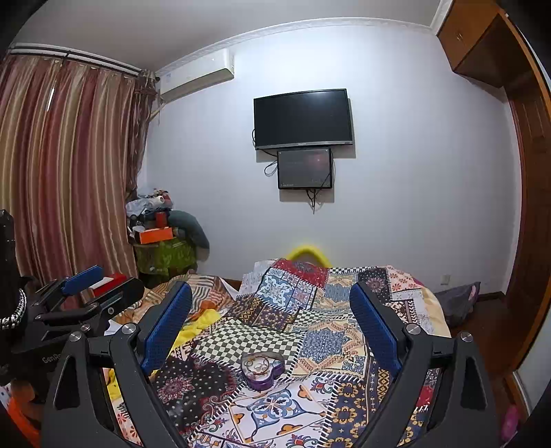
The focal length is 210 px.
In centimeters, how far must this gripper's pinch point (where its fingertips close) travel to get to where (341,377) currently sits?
35.7

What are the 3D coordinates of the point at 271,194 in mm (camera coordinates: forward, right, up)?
(1636, 25, 262)

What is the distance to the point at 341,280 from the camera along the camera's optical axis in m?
0.903

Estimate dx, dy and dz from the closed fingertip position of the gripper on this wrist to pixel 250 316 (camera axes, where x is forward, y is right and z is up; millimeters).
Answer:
(513, -57, -248)

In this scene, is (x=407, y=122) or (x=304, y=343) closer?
(x=304, y=343)

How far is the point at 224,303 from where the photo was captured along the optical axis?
110.9 cm

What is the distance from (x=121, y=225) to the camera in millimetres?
1588

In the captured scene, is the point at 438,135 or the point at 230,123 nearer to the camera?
the point at 438,135

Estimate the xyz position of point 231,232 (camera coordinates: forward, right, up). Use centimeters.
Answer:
(180.7, -31.4, -4.0)

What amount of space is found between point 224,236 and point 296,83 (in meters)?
1.433

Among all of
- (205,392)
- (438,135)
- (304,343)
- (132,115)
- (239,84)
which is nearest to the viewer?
(205,392)

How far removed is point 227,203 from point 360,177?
1.079m

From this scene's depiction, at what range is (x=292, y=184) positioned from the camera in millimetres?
1492

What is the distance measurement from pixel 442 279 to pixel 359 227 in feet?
2.884

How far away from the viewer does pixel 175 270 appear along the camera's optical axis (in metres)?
1.333

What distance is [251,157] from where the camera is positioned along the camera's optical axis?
1.637m

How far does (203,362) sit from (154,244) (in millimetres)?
1336

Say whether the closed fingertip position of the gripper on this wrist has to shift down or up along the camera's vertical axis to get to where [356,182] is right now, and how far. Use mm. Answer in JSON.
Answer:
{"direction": "up", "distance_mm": 364}

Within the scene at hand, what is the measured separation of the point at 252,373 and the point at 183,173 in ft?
6.185

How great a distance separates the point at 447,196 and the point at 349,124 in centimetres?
92.5

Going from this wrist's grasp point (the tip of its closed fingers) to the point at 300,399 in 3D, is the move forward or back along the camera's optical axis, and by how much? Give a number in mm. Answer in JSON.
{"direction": "forward", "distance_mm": 156}

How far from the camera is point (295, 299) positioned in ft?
2.452

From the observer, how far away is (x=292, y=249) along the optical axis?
1.659 metres

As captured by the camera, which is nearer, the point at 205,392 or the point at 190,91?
the point at 205,392

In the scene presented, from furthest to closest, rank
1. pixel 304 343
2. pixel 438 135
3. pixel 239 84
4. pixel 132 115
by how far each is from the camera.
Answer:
pixel 132 115, pixel 239 84, pixel 438 135, pixel 304 343

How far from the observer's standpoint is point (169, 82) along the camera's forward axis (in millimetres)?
1637

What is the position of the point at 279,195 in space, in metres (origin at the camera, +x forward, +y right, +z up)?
(1.618, 0.088, 0.246)
